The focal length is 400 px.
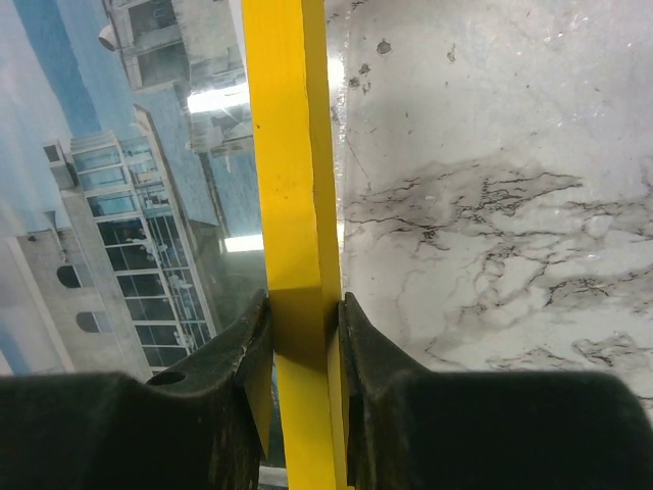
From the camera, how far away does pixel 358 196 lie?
19.7 cm

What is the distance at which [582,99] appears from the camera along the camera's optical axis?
0.515ft

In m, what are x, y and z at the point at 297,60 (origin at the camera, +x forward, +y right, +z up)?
(0.114, -0.009, 0.053)

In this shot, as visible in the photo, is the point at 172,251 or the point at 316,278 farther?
the point at 172,251

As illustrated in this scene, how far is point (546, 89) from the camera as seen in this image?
159 millimetres

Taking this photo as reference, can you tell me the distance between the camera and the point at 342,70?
0.179m

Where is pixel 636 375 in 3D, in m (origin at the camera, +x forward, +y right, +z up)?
(0.189, 0.147, -0.061)

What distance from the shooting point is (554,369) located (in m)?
0.207

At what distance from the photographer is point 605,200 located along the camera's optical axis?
16.7 cm

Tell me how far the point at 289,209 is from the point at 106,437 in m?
0.090

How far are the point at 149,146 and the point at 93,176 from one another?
0.047 meters

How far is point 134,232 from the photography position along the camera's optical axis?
240mm

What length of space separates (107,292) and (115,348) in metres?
0.046

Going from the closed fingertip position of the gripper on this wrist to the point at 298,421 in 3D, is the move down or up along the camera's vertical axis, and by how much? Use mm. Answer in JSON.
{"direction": "down", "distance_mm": 40}

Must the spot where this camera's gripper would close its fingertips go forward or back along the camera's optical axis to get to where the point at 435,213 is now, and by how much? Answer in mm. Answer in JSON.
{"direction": "forward", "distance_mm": 41}

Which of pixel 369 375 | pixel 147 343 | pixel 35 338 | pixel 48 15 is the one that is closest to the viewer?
pixel 369 375

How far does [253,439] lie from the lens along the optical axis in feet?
0.295

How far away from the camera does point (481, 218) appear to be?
0.184 m

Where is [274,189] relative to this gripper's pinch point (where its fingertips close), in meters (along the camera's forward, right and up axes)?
(-0.027, -0.011, 0.037)

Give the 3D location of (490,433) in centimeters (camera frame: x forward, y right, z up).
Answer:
(3.1, 1.2, -1.4)

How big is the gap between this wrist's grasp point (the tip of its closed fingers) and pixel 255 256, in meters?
0.082

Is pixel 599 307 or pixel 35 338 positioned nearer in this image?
pixel 599 307

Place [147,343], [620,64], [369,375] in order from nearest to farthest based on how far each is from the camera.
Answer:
1. [369,375]
2. [620,64]
3. [147,343]

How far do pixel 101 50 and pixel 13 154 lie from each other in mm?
99

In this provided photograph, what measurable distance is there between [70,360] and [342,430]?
259mm

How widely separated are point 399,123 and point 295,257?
9.2cm

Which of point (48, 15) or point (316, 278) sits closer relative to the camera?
point (316, 278)
